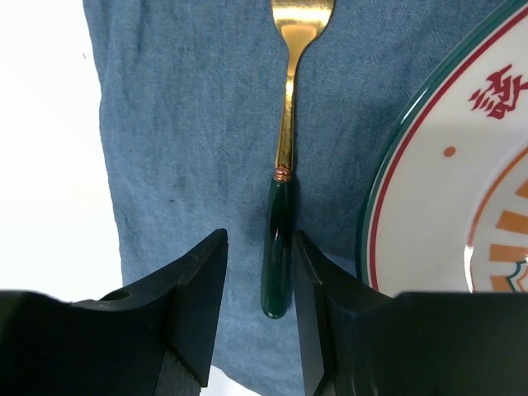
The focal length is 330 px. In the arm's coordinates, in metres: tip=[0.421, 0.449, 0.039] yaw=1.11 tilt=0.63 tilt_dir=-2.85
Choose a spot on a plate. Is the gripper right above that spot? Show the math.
Plate: at (444, 224)
Where the gripper would land: (263, 232)
Offset right in the picture ≈ 0.073 m
Offset up in the picture ≈ 0.022 m
Picture right, in the arm's axes = (cos(yaw), sin(yaw)) = (cos(1.11), sin(1.11)) = (0.445, 0.896)
Picture up, in the arm's axes = (-sin(yaw), cos(yaw)) = (-0.896, 0.445)
Move = offset right × picture right + offset up × picture up = 0.073 × (0.445, 0.896) + 0.022 × (-0.896, 0.445) = (0.013, 0.075) m
Goal = tip + move = (0.421, 0.449) + (0.013, 0.075) = (0.434, 0.524) m
Distance to move = √(0.013² + 0.075²) = 0.076 m
Lined up (within 0.02 m)? 0.076 ≥ 0.02, so no
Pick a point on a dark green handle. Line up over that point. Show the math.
Dark green handle: at (275, 286)
Where the gripper would land: (263, 232)
Offset right in the picture ≈ 0.007 m
Offset up in the picture ≈ -0.029 m
Picture right, in the arm's axes = (cos(yaw), sin(yaw)) = (cos(1.11), sin(1.11)) = (0.445, 0.896)
Picture up, in the arm's axes = (-sin(yaw), cos(yaw)) = (-0.896, 0.445)
Move = offset right × picture right + offset up × picture up = 0.007 × (0.445, 0.896) + (-0.029) × (-0.896, 0.445) = (0.029, -0.007) m
Goal = tip + move = (0.421, 0.449) + (0.029, -0.007) = (0.450, 0.442) m
Distance to move = √(0.029² + (-0.007)²) = 0.030 m
Lined up before the move (within 0.02 m)? 0.030 ≥ 0.02, so no
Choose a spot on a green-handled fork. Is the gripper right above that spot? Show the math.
Green-handled fork: at (301, 20)
Where the gripper would land: (263, 232)
Offset right in the picture ≈ 0.015 m
Offset up in the picture ≈ 0.088 m
Picture right, in the arm's axes = (cos(yaw), sin(yaw)) = (cos(1.11), sin(1.11)) = (0.445, 0.896)
Picture up, in the arm's axes = (-sin(yaw), cos(yaw)) = (-0.896, 0.445)
Move = offset right × picture right + offset up × picture up = 0.015 × (0.445, 0.896) + 0.088 × (-0.896, 0.445) = (-0.072, 0.053) m
Goal = tip + move = (0.421, 0.449) + (-0.072, 0.053) = (0.349, 0.502) m
Distance to move = √((-0.072)² + 0.053²) = 0.089 m
Lined up (within 0.02 m)? 0.089 ≥ 0.02, so no
